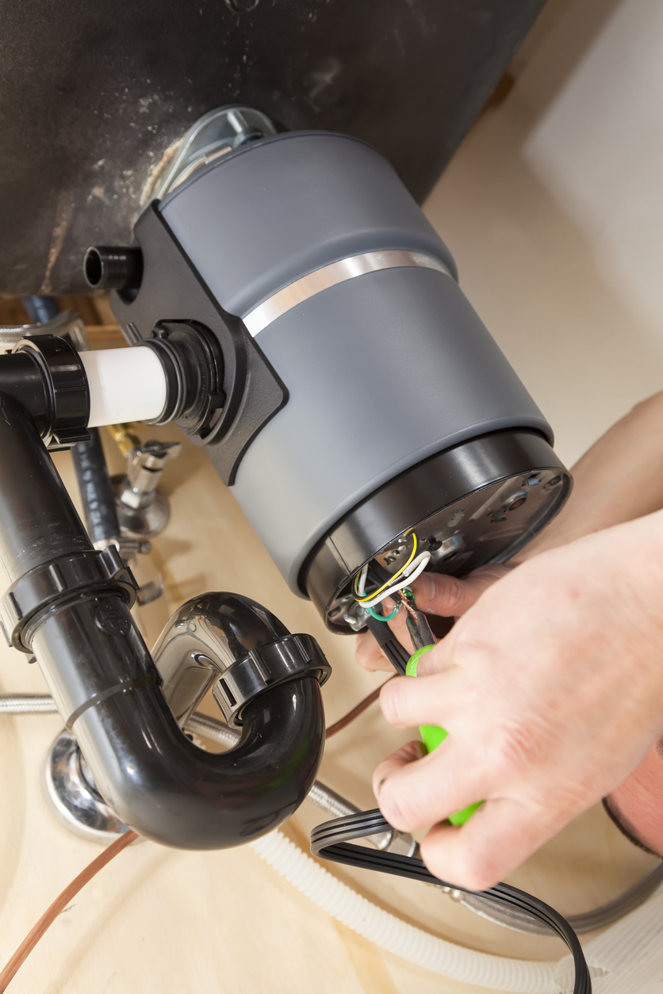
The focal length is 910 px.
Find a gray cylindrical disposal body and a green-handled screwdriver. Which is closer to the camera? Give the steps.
Gray cylindrical disposal body: at (339, 335), depth ≈ 46.7 cm
Green-handled screwdriver: at (438, 739), depth ≈ 42.2 cm
Compare the depths: 42.2 < 46.7
Answer: green-handled screwdriver
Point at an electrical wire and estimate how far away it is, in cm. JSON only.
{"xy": [400, 582], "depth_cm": 47.1}
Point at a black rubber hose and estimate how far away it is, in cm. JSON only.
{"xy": [95, 490], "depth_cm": 62.3}
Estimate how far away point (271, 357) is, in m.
0.48
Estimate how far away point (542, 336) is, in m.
0.80
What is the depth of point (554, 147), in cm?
76.0
